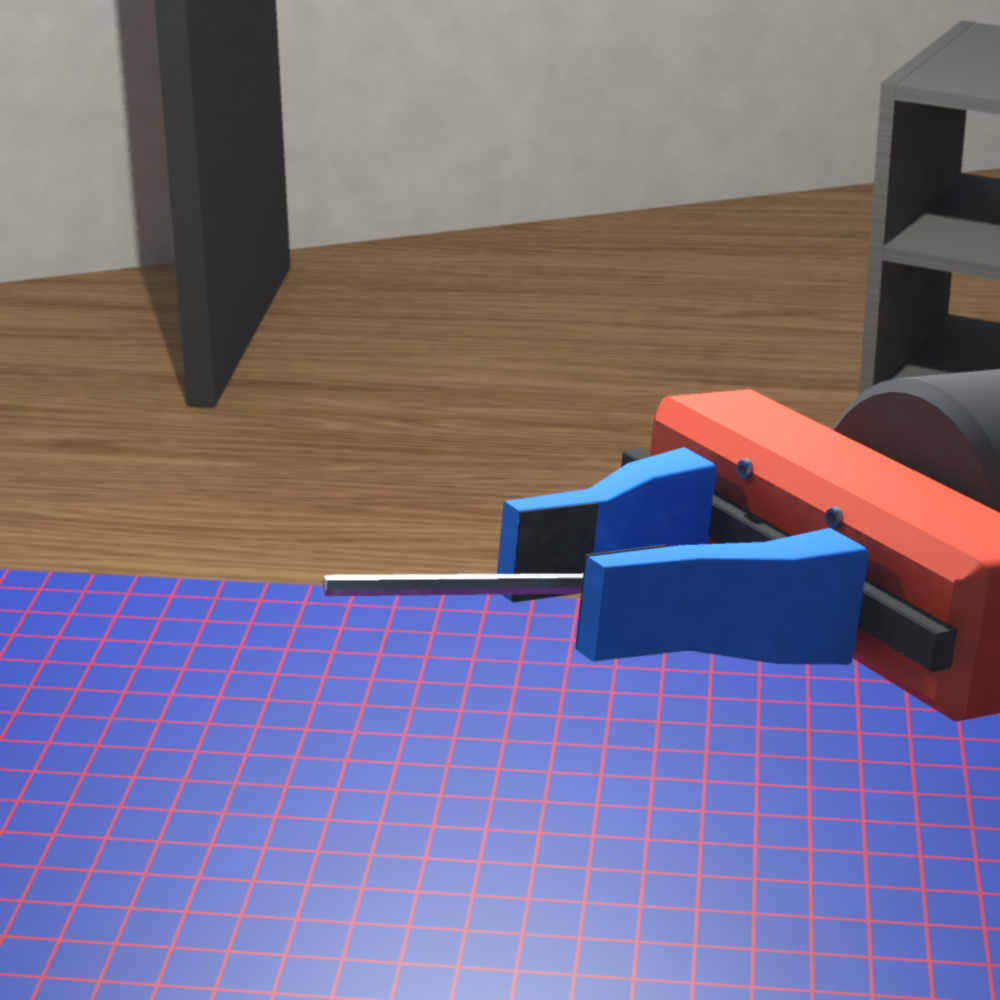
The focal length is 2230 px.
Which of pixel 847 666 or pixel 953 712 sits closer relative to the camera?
pixel 953 712

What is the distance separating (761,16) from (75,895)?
2845 millimetres

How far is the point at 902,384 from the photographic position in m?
0.530

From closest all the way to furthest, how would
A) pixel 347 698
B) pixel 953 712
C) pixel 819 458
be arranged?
pixel 953 712 < pixel 819 458 < pixel 347 698

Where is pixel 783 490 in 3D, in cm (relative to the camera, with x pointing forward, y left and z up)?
(51.3, -6.5, 0.2)

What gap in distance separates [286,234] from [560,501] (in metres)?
2.819

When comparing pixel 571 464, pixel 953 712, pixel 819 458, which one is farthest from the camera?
pixel 571 464

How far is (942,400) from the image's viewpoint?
1.698 ft

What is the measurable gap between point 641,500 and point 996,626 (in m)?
0.089

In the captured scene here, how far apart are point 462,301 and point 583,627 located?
9.004 feet

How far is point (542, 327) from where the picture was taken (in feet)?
10.207

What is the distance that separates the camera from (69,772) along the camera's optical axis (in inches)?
34.48

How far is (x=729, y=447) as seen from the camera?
533mm

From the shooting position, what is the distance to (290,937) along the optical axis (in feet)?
2.571

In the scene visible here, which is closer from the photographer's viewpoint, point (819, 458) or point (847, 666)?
point (819, 458)

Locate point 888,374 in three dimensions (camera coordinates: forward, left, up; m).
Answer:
(1.924, -0.335, 0.108)

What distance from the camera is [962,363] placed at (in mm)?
1955

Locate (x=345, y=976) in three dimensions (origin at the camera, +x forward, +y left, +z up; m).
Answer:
(0.765, 0.053, -0.164)

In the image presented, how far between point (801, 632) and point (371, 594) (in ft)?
0.305

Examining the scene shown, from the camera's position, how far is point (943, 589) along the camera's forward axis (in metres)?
0.468

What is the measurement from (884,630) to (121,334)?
2.706m

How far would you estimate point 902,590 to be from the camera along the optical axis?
1.575ft
